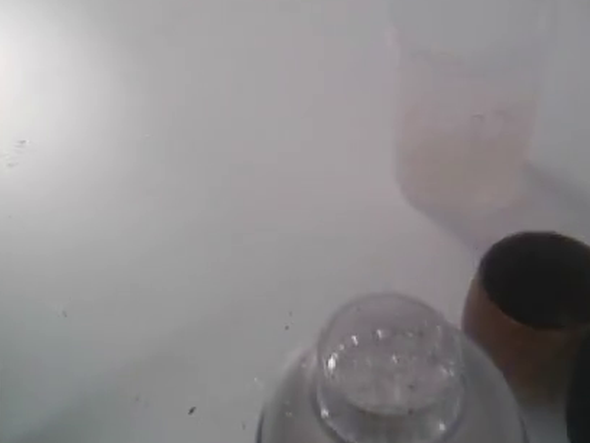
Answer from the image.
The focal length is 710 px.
> Given the spot at (136, 87) and the spot at (103, 204), return the one farther from the camera.
The spot at (136, 87)
> Determine whether the spot at (155, 245) is located at a distance greater than 10 inches from the camera. Write 1 for yes and 0 for no.
1
> Along the optical axis, what's the offset from the spot at (57, 426) to the spot at (136, 138) (inches)?
7 inches
> Depth reading at the spot at (148, 159) (inches)?
22 inches
> What's the depth to the spot at (473, 330) (inches)?
16 inches
